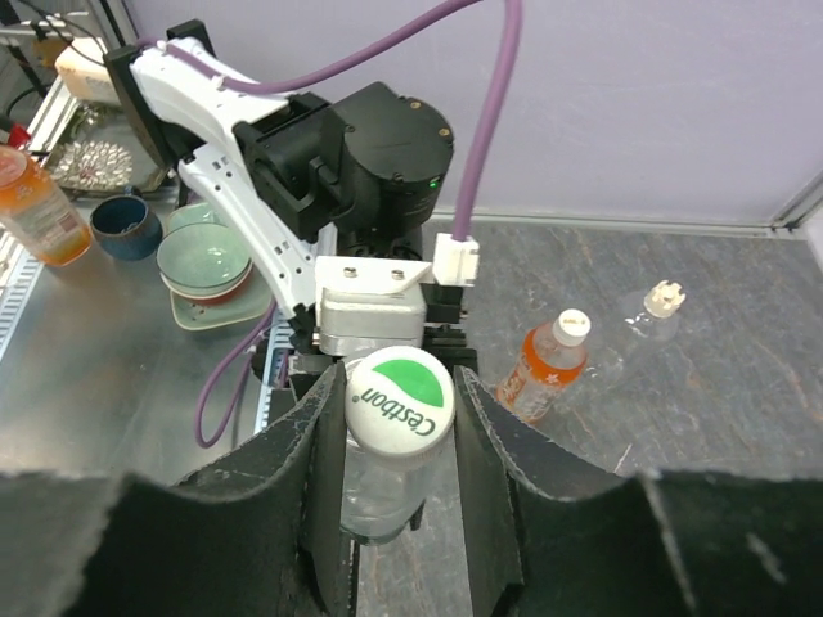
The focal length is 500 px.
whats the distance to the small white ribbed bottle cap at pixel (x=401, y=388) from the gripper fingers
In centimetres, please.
1.5
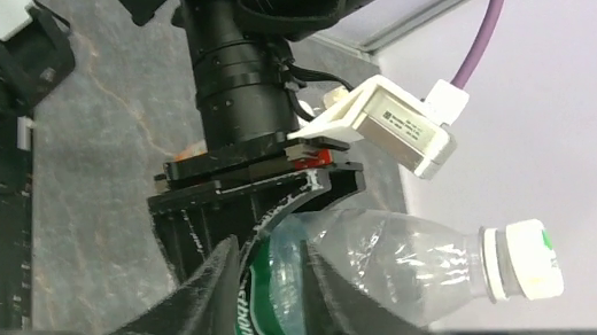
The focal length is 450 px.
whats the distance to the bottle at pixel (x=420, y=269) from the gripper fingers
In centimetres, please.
8.2
